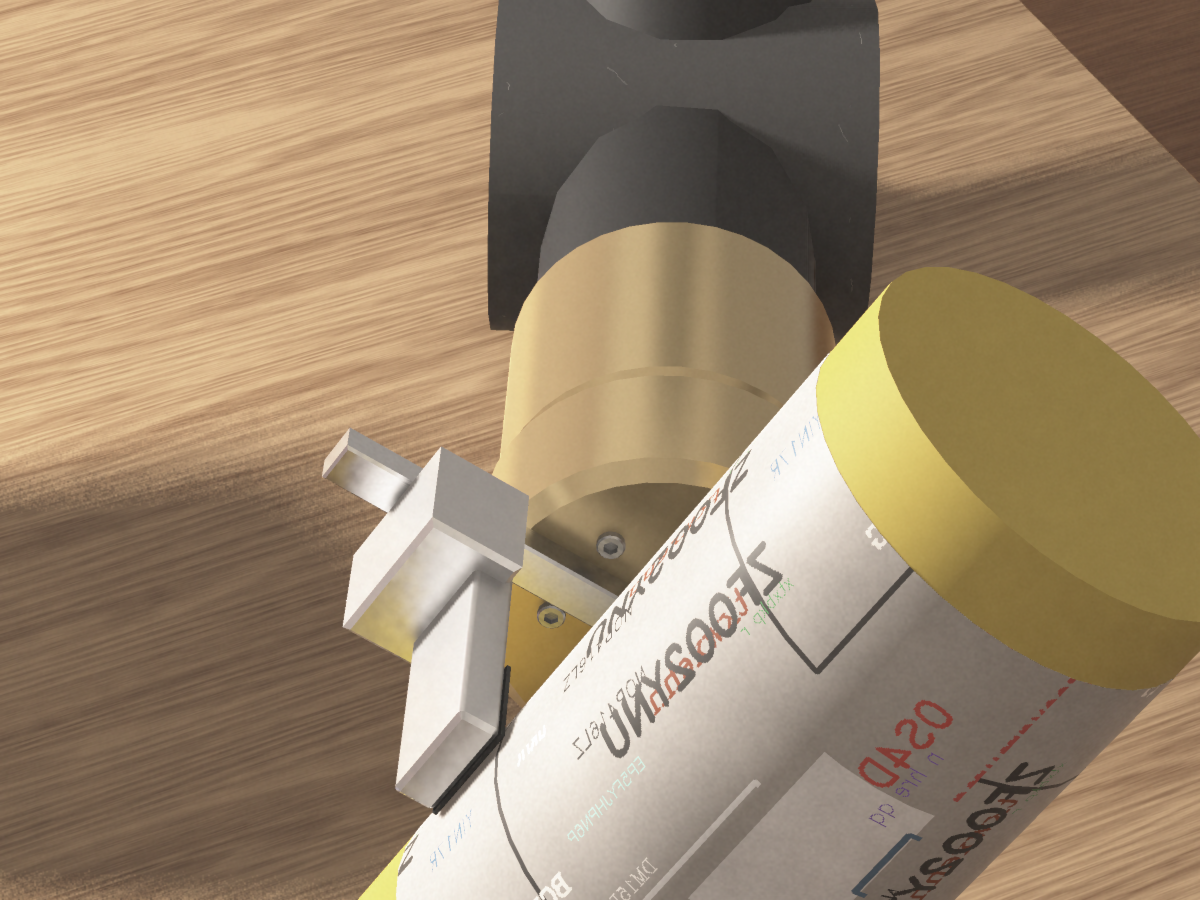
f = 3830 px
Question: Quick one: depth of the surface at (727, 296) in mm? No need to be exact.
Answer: 694 millimetres

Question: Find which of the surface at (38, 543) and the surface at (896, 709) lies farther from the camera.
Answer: the surface at (38, 543)

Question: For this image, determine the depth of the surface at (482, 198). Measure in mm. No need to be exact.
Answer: 1143 millimetres

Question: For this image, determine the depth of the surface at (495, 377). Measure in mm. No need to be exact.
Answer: 1082 millimetres

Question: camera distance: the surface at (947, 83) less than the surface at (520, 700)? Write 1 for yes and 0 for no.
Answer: 0

